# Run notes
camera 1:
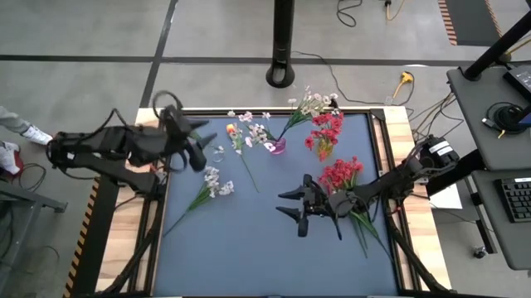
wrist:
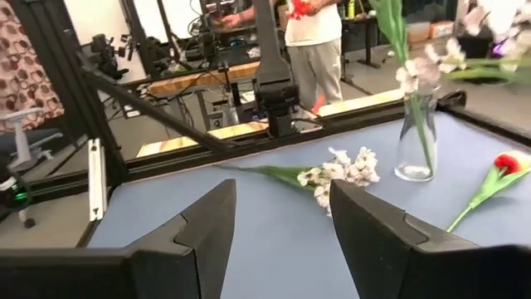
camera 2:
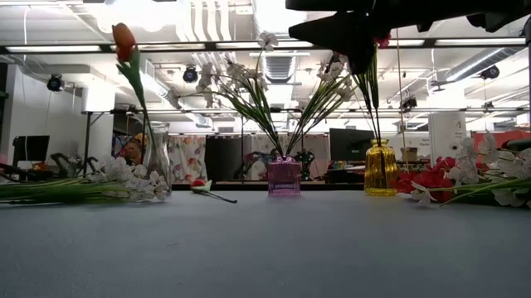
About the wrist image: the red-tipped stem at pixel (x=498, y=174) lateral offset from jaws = Right by 0.320m
